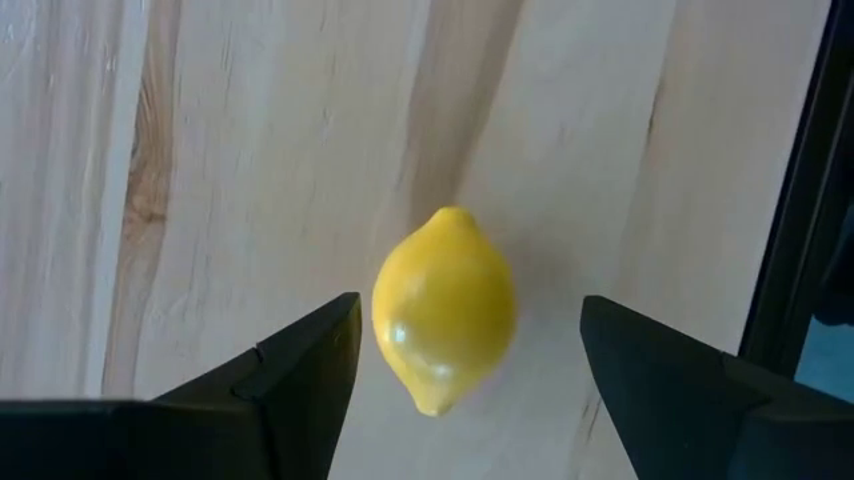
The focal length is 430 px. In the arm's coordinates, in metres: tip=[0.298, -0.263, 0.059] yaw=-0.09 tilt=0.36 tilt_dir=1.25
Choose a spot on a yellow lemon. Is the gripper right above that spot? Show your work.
Yellow lemon: at (445, 310)
Where the gripper would land: (465, 314)
Offset right in the picture ≈ -0.006 m
Offset up in the picture ≈ 0.001 m
Picture right, in the arm's axes = (cos(yaw), sin(yaw)) = (cos(-0.09), sin(-0.09)) = (0.996, -0.090)
Picture up, in the arm's axes = (-sin(yaw), cos(yaw)) = (0.090, 0.996)
Move = offset right × picture right + offset up × picture up = -0.006 × (0.996, -0.090) + 0.001 × (0.090, 0.996) = (-0.006, 0.002) m
New position = tip + move = (0.298, -0.263) + (-0.006, 0.002) = (0.292, -0.261) m
Length of the move = √((-0.006)² + 0.002²) = 0.006 m
Lined up (within 0.02 m)? 0.006 < 0.02, so yes
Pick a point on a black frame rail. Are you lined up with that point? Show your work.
Black frame rail: at (801, 228)
Where the gripper would land: (465, 314)
Offset right in the picture ≈ 0.125 m
Offset up in the picture ≈ 0.024 m
Picture right, in the arm's axes = (cos(yaw), sin(yaw)) = (cos(-0.09), sin(-0.09)) = (0.996, -0.090)
Picture up, in the arm's axes = (-sin(yaw), cos(yaw)) = (0.090, 0.996)
Move = offset right × picture right + offset up × picture up = 0.125 × (0.996, -0.090) + 0.024 × (0.090, 0.996) = (0.127, 0.013) m
New position = tip + move = (0.298, -0.263) + (0.127, 0.013) = (0.425, -0.250) m
Length of the move = √(0.127² + 0.013²) = 0.128 m
Lined up (within 0.02 m)? 0.128 ≥ 0.02, so no
